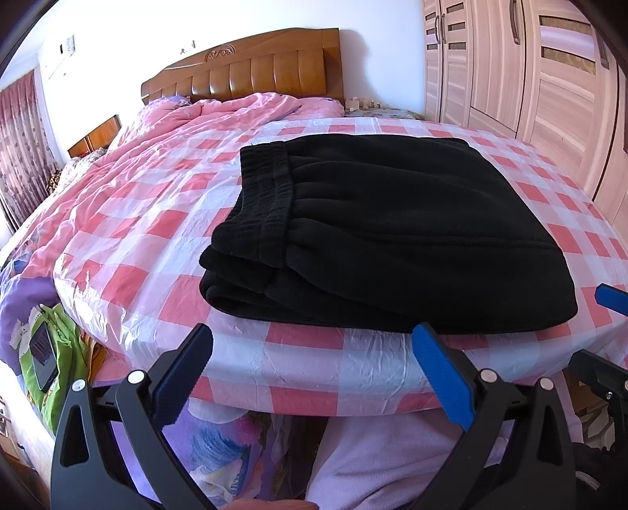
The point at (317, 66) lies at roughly 123.9 cm from the camera.
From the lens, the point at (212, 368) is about 16.2 cm away.
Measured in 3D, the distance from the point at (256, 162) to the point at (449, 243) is 17.6 cm.
